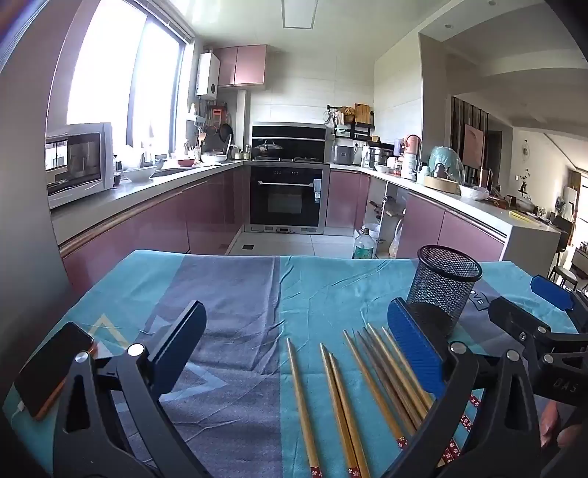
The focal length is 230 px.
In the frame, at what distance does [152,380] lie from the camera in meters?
0.052

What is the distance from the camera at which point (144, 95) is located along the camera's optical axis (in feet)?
4.107

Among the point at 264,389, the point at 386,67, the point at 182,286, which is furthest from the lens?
the point at 386,67

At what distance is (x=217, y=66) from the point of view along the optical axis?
1933 millimetres

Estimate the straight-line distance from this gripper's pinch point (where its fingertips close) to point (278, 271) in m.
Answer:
0.233

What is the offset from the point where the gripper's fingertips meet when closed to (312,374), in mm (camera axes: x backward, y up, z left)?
(-61, -98, -16)

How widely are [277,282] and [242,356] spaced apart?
14.5 cm

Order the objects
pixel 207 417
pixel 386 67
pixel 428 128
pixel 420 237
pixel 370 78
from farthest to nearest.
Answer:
pixel 370 78 > pixel 386 67 > pixel 428 128 > pixel 420 237 > pixel 207 417

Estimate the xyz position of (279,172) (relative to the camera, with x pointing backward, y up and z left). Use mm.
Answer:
(-2277, 666, 174)

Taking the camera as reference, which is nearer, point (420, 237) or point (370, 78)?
point (420, 237)

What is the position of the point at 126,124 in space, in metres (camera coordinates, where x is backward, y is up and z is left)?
(-1.134, 0.819, 1.230)

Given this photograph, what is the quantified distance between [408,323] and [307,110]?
2926mm

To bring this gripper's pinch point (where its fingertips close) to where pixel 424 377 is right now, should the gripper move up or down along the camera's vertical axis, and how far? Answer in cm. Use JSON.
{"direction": "down", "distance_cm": 2.0}

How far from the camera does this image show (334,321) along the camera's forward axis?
267 mm

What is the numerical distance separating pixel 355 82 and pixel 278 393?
3.185m

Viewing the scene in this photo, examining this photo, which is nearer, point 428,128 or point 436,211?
point 436,211

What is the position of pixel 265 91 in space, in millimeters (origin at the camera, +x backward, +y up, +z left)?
(-2411, 1840, 388)

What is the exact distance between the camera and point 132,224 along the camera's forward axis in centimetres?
57.7

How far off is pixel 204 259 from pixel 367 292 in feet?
0.898

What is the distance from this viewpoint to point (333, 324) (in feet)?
0.861

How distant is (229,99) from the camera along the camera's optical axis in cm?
238.6

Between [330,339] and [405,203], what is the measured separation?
1.462 metres

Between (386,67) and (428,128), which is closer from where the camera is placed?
(428,128)

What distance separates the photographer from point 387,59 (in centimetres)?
185.9

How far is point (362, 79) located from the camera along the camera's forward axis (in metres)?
2.352

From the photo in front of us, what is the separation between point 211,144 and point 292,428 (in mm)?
2777

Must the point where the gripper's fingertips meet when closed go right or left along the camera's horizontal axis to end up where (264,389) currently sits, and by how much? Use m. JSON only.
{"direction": "left", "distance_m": 0.028}
